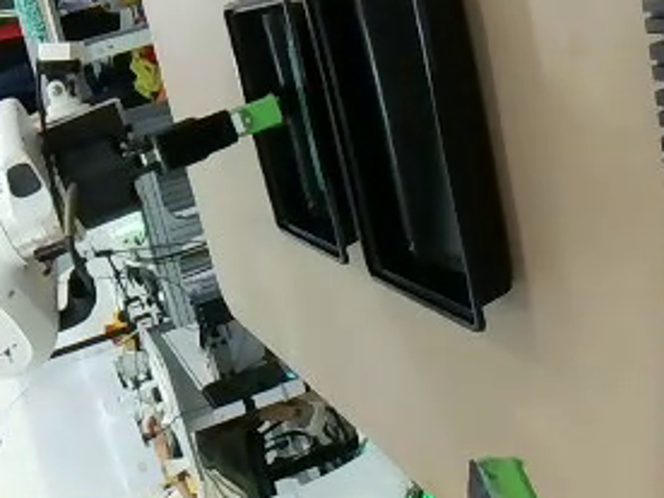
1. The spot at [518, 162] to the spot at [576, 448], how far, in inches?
About 6.1 in.
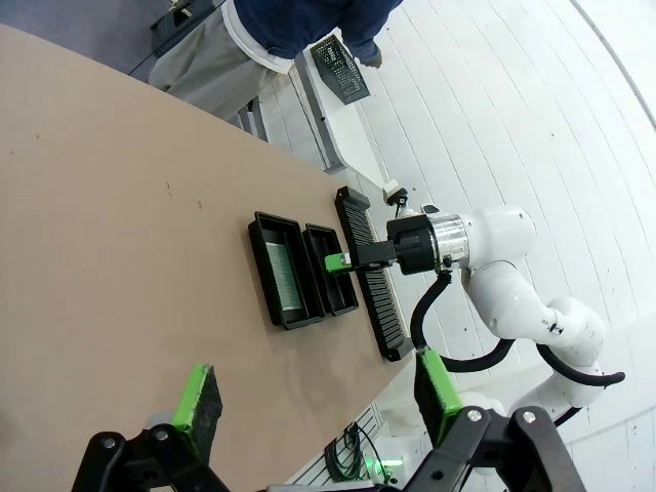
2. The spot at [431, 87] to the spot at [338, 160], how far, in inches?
About 44.0 in.
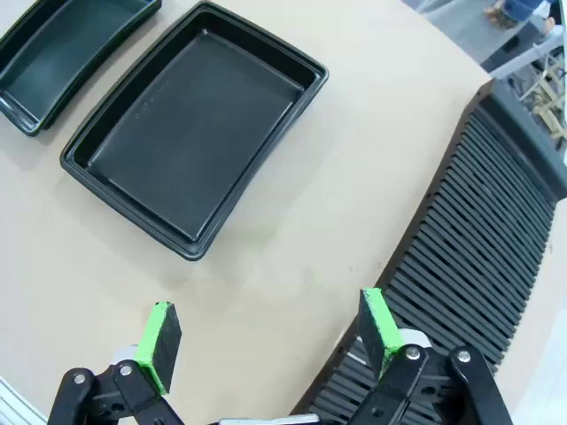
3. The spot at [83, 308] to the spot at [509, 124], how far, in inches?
About 17.8 in.
